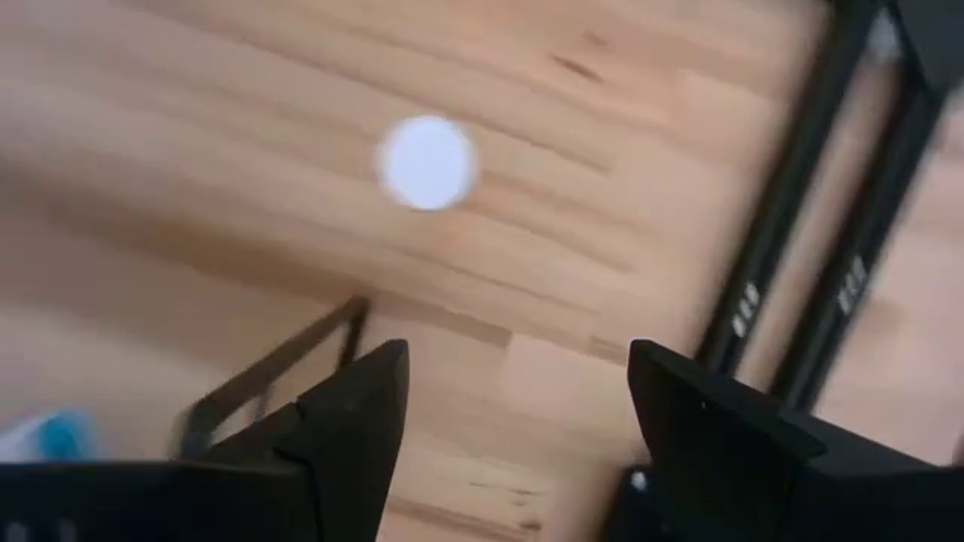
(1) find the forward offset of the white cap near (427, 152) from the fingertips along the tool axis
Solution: Close to 15cm.
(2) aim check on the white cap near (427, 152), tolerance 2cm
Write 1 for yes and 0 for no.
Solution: 0
